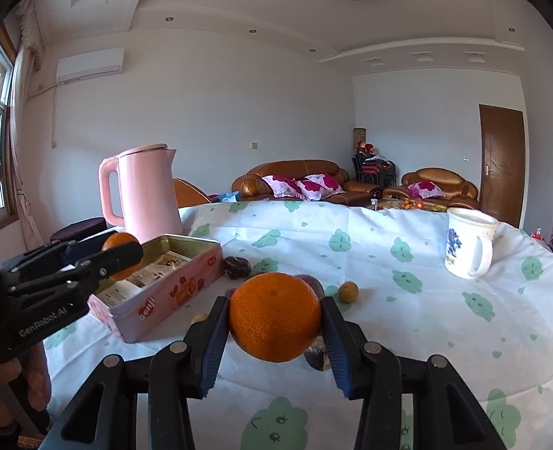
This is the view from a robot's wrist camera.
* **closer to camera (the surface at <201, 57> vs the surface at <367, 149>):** the surface at <201, 57>
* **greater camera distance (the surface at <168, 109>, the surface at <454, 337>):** the surface at <168, 109>
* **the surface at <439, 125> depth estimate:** 3.09 meters
